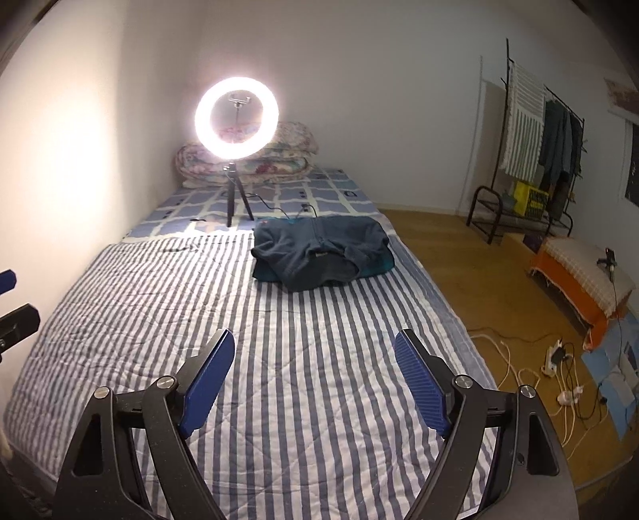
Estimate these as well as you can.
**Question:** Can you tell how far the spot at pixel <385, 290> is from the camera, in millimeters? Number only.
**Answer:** 511

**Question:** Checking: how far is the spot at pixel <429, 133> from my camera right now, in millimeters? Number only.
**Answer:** 1577

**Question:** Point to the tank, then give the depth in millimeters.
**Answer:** no tank in view

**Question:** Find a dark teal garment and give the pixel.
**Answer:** <324, 252>

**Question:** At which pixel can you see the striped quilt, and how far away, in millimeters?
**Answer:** <320, 380>, 329 mm

